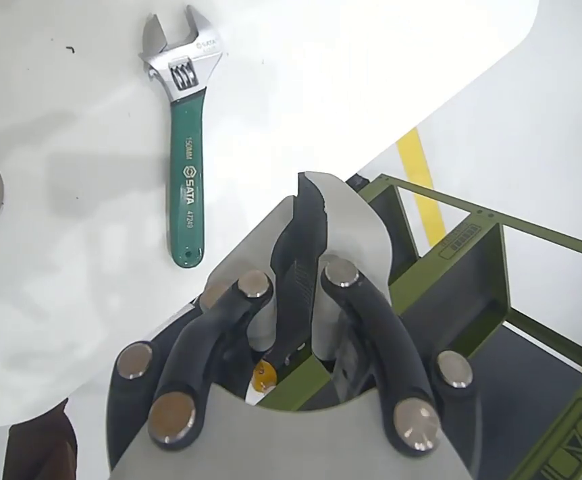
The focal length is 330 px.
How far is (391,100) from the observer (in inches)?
9.92

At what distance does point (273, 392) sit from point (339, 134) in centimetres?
52.9

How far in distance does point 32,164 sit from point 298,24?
177 mm

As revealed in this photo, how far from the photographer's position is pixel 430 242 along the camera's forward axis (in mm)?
1366

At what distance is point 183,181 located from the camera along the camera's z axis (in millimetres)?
200

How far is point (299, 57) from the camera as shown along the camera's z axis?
8.13 inches

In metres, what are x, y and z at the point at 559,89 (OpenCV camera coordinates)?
(1.324, -0.728, 1.426)

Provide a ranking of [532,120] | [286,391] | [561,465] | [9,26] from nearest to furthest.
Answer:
[9,26] → [561,465] → [286,391] → [532,120]

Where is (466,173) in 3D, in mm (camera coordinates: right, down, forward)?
(742, -275, 1328)

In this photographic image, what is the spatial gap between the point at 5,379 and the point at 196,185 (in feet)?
0.56

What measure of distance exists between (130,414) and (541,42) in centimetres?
184.6

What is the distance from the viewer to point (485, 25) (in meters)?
0.27

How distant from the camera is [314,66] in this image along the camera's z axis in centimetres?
21.4

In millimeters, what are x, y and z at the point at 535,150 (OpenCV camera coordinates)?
(1229, -435, 1518)

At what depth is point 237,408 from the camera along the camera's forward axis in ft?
0.21

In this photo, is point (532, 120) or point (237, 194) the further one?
point (532, 120)

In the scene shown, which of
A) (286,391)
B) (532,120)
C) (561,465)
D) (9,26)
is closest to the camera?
(9,26)

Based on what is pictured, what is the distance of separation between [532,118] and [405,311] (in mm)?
1398

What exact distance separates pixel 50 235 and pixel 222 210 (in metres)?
0.10

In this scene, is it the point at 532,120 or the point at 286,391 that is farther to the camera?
the point at 532,120

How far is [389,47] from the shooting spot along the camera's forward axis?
23.2 centimetres

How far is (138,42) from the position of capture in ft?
0.55

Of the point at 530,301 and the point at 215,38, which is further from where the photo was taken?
the point at 530,301
